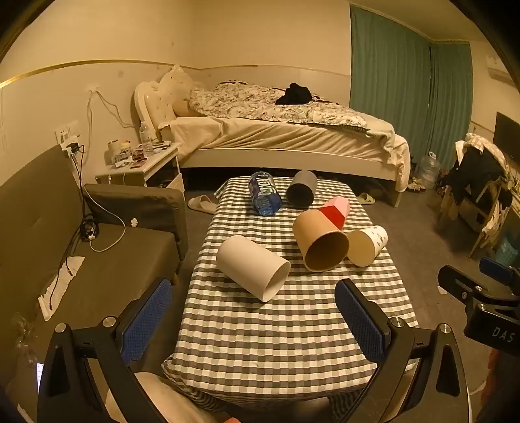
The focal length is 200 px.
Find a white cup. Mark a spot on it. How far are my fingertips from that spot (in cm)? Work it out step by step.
Where the fingertips would meet: at (252, 275), depth ≈ 13.1 cm
White cup: at (253, 267), depth ≈ 26.8 cm
Forward = object depth − fingertip depth = 26.8 − 13.1 = 13.7 cm
Right of the fingertips ≈ 0.2 cm
Down from the fingertips ≈ 2.5 cm
Straight-line distance = √(forward² + right² + down²) = √(13.7² + 0.2² + 2.5²) = 13.9 cm
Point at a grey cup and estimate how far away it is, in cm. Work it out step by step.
Position in the image: (302, 189)
Edges: (289, 186), (315, 192)
Size in the image = √((315 − 289)² + (192 − 186)²) = 27 px
True size ≈ 6.5 cm
Depth = focal length × true size / size in the image = 200 × 6.5 / 27 = 48.1 cm
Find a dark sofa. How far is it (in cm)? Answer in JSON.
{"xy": [97, 260], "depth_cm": 58.1}
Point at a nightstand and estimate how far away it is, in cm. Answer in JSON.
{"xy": [143, 163], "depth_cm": 90.8}
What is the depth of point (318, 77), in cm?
202.1
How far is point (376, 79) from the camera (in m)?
1.87
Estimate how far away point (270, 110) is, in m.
1.25
